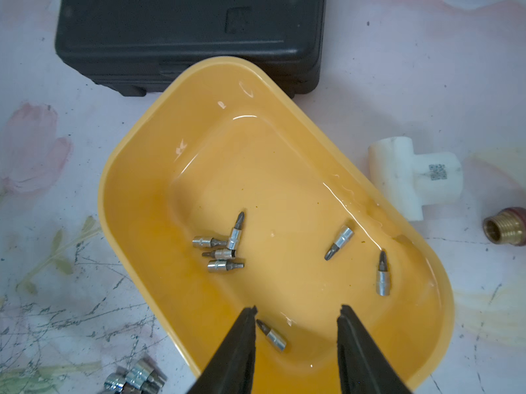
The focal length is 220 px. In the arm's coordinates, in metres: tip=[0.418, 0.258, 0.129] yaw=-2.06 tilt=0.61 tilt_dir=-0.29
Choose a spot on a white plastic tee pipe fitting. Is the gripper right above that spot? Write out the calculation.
White plastic tee pipe fitting: at (416, 181)
Going straight down, the gripper lands at: (311, 268)
Error right in the picture ≈ 0.079 m
Error up in the picture ≈ 0.067 m
Picture right, in the arm's axes = (cos(yaw), sin(yaw)) = (cos(-2.06), sin(-2.06)) = (-0.470, -0.883)
Picture up, in the arm's axes = (-sin(yaw), cos(yaw)) = (0.883, -0.470)
Move = error right × picture right + error up × picture up = 0.079 × (-0.470, -0.883) + 0.067 × (0.883, -0.470) = (0.022, -0.101) m
Target = tip + move = (0.418, 0.258) + (0.022, -0.101) = (0.440, 0.157) m
Distance to move = √(0.022² + (-0.101)²) = 0.103 m
Lined up (within 0.02 m)? 0.103 ≥ 0.02, so no
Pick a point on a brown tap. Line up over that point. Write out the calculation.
Brown tap: at (519, 225)
Going straight down, the gripper lands at: (311, 268)
Error right in the picture ≈ 0.152 m
Error up in the picture ≈ 0.039 m
Picture right, in the arm's axes = (cos(yaw), sin(yaw)) = (cos(-2.06), sin(-2.06)) = (-0.470, -0.883)
Picture up, in the arm's axes = (-sin(yaw), cos(yaw)) = (0.883, -0.470)
Move = error right × picture right + error up × picture up = 0.152 × (-0.470, -0.883) + 0.039 × (0.883, -0.470) = (-0.037, -0.153) m
Target = tip + move = (0.418, 0.258) + (-0.037, -0.153) = (0.381, 0.105) m
Distance to move = √((-0.037)² + (-0.153)²) = 0.157 m
Lined up before the move (within 0.02 m)? 0.157 ≥ 0.02, so no
